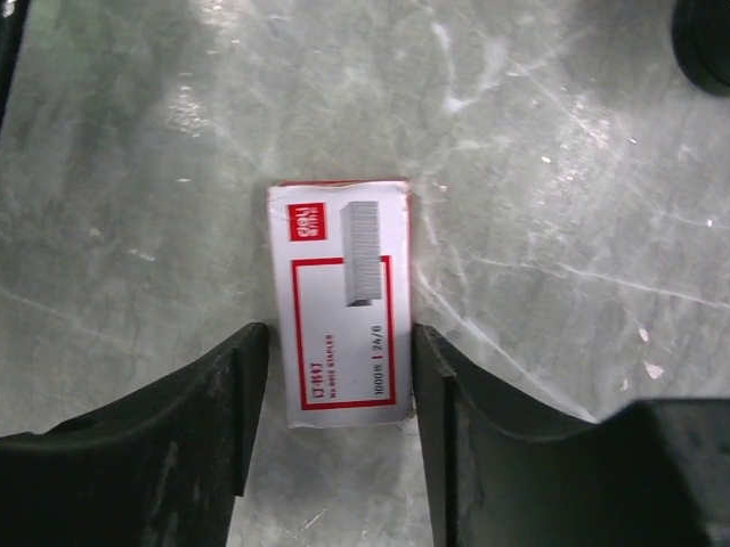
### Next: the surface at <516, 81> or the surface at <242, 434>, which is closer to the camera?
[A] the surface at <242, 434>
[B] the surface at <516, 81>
A

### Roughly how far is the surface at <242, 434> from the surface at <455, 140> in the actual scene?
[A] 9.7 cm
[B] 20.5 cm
A

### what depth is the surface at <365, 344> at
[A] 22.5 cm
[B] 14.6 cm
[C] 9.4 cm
B

